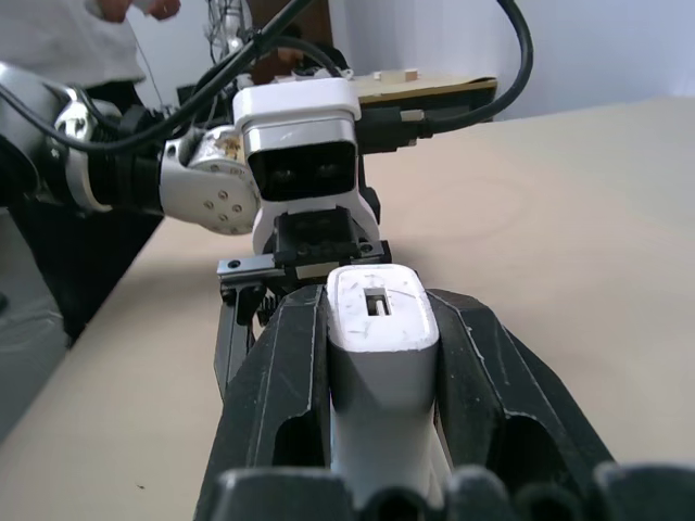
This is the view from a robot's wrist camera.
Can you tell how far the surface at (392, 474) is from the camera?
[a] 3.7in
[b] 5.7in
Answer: [a] 3.7in
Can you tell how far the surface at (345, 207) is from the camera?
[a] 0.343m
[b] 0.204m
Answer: [b] 0.204m
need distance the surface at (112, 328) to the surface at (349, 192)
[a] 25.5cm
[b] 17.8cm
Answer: [b] 17.8cm
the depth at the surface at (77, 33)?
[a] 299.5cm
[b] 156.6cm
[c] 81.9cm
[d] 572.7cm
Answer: [c] 81.9cm
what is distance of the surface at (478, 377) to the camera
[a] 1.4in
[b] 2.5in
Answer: [b] 2.5in
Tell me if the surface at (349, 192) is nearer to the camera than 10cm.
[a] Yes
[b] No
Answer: [b] No
